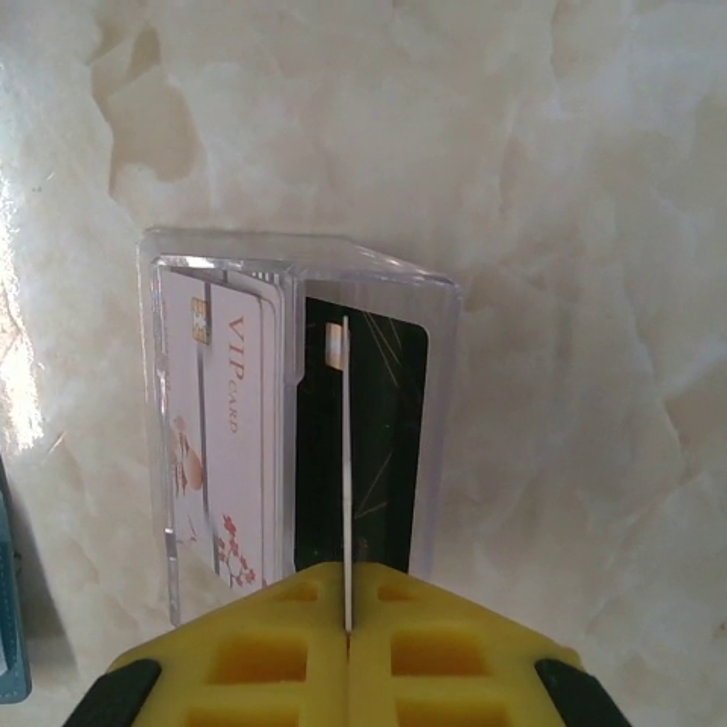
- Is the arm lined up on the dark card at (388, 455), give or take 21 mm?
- yes
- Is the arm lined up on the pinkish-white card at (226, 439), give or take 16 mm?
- no
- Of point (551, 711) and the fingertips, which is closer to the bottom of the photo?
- Point (551, 711) is closer to the bottom edge than the fingertips.
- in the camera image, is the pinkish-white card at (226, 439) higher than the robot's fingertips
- Yes.
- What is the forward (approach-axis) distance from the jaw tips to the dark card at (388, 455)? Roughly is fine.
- In the pointing direction, the distance still to close between the jaws and the dark card at (388, 455) is 5 cm.
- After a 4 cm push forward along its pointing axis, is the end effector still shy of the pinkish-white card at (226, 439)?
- yes
